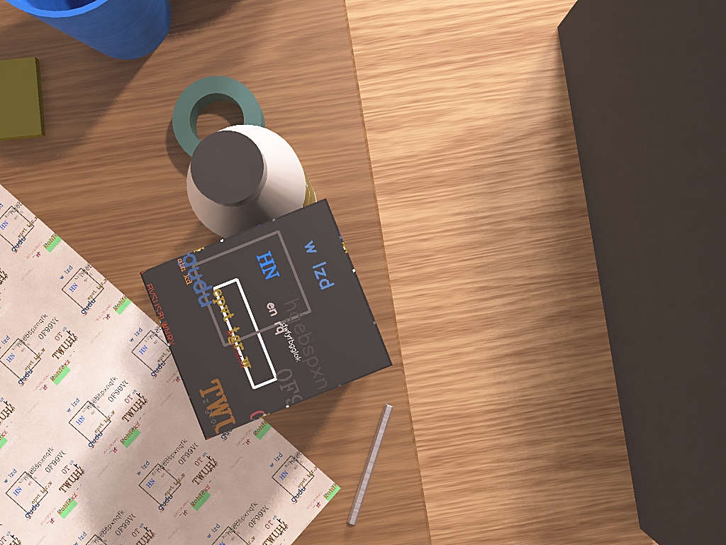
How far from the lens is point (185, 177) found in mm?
502

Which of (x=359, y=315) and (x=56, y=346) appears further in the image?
(x=56, y=346)

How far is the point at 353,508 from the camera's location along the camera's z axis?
0.49 meters

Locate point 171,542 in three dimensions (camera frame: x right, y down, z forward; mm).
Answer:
(-116, 164, 497)

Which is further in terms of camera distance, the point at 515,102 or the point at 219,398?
the point at 515,102

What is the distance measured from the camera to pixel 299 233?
0.30 meters

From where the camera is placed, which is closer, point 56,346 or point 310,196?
point 310,196

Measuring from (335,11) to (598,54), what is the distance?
0.72m

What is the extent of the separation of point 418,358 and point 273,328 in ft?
3.27

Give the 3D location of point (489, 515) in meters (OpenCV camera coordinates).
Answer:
(0.198, 0.379, 1.280)

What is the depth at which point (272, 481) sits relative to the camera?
0.50m

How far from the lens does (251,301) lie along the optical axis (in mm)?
303

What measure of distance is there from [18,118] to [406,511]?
0.33 metres

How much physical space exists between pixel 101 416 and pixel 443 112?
910mm

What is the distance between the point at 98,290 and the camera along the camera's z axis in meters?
0.50

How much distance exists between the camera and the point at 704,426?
956 millimetres

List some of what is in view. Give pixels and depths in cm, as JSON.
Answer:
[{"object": "box", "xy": [266, 318], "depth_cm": 30.3}, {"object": "bottle", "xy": [245, 179], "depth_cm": 33.4}]

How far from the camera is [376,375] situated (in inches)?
19.65
